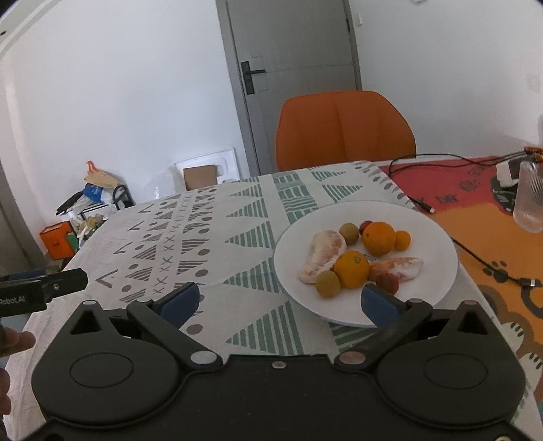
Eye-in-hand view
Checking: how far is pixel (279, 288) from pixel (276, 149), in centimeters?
54.5 centimeters

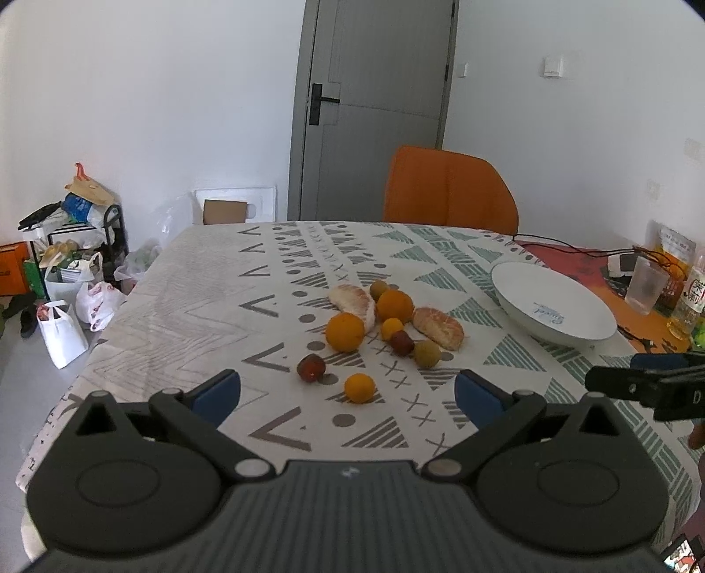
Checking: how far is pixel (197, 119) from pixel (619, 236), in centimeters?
194.6 centimeters

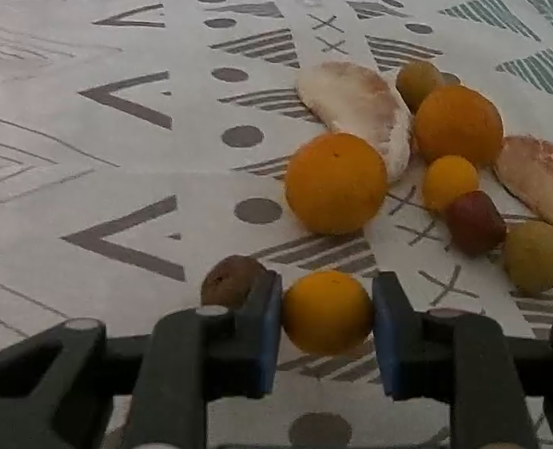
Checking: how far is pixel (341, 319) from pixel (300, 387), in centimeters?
5.4 centimeters

